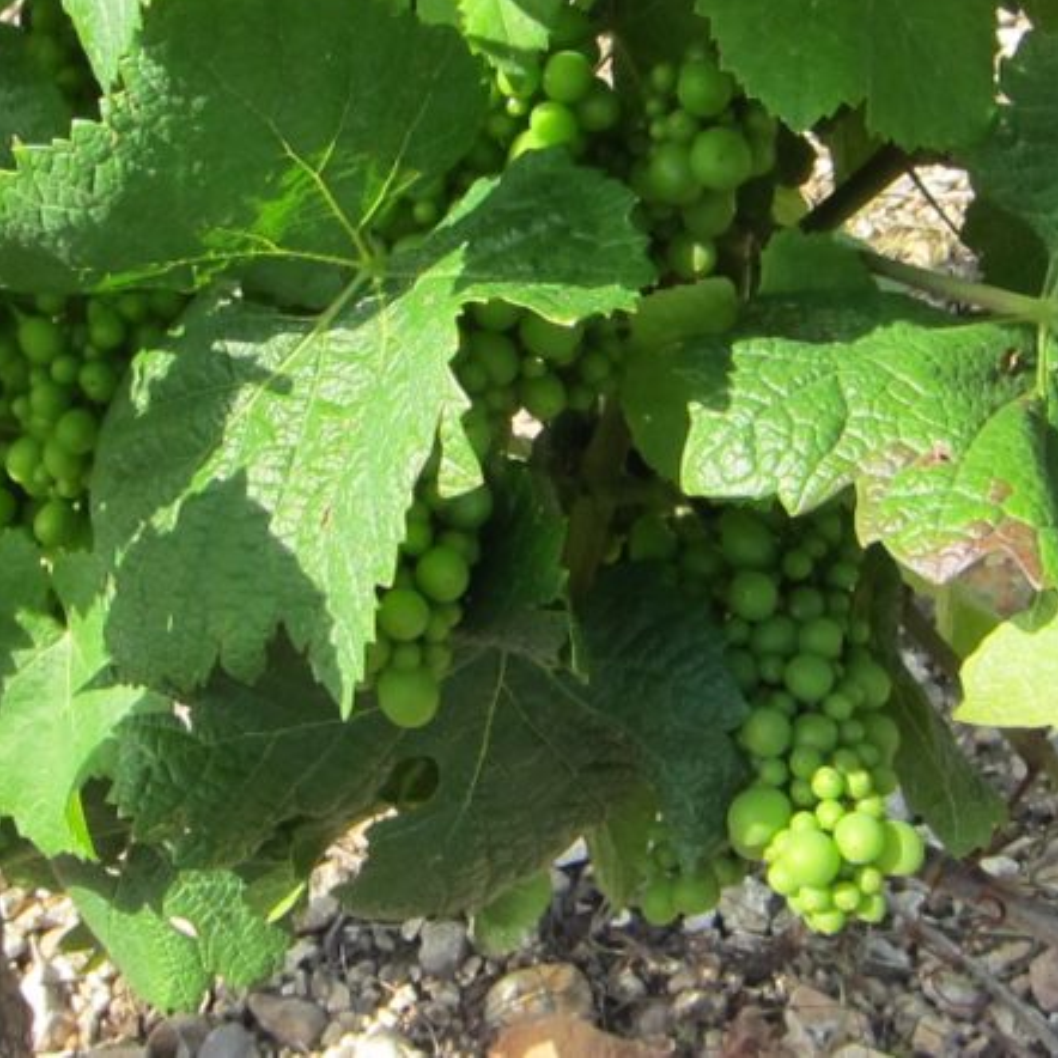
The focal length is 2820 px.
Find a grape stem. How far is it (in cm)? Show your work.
Pixel: (597, 501)
Edges: (575, 599), (616, 403)
Apparent size = √((616 - 575)² + (599 - 403)²) = 200 px
Physical size ≈ 5.6 cm
Depth = focal length × physical size / apparent size = 2820 × 5.6 / 200 = 79.0 cm
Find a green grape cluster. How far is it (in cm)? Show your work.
Pixel: (810, 719)
Edges: (776, 513), (843, 925)
Apparent size = √((843 - 776)² + (925 - 513)²) = 417 px
Physical size ≈ 10.9 cm
Depth = focal length × physical size / apparent size = 2820 × 10.9 / 417 = 73.7 cm
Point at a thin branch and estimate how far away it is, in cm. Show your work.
Pixel: (958, 288)
Edges: (860, 257), (1047, 314)
Apparent size = √((1047 - 860)² + (314 - 257)²) = 195 px
Physical size ≈ 5.1 cm
Depth = focal length × physical size / apparent size = 2820 × 5.1 / 195 = 73.8 cm
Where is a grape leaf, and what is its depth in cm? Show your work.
Pixel: (324, 432)
Edges: (108, 637), (592, 173)
Apparent size = √((592 - 108)² + (637 - 173)²) = 670 px
Physical size ≈ 15.9 cm
Depth = focal length × physical size / apparent size = 2820 × 15.9 / 670 = 66.9 cm
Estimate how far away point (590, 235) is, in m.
0.657
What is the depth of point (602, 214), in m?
0.660
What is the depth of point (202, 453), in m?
0.682
